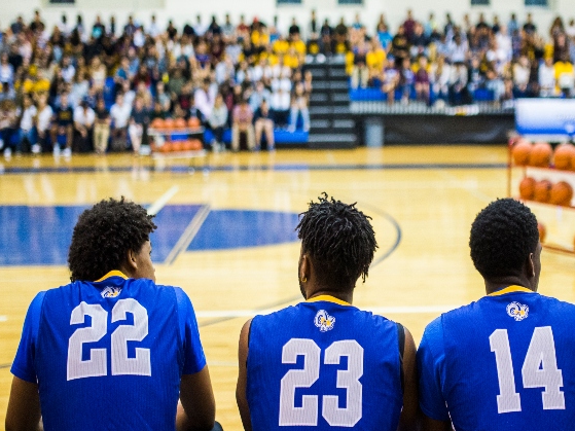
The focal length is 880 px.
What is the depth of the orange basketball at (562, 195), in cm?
853.1
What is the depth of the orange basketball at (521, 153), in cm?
893.0
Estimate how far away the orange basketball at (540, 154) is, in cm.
875.8
